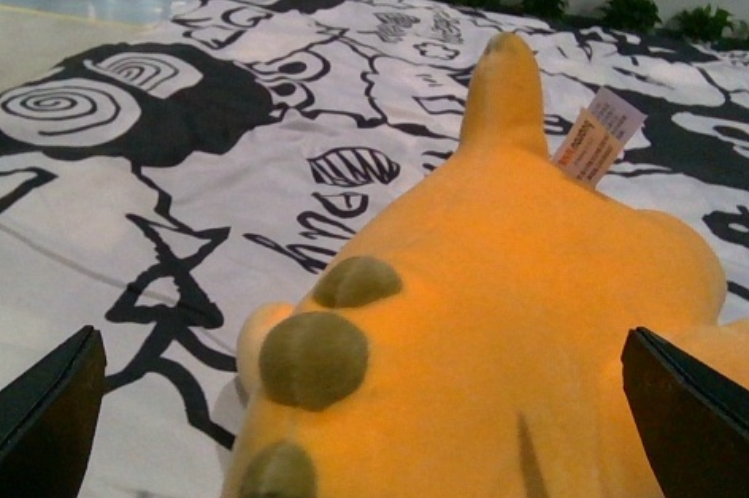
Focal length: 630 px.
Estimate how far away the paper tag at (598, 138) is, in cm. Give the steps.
True span ≈ 2.1 cm
Edges: (575, 121), (620, 154)
Apparent span = √((620 - 575)² + (154 - 121)²) = 56 px
Depth = focal length · true span / apparent span = 630 · 2.1 / 56 = 23.6 cm
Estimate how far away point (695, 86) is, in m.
0.89
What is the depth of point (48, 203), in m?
0.36
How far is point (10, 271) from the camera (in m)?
0.31
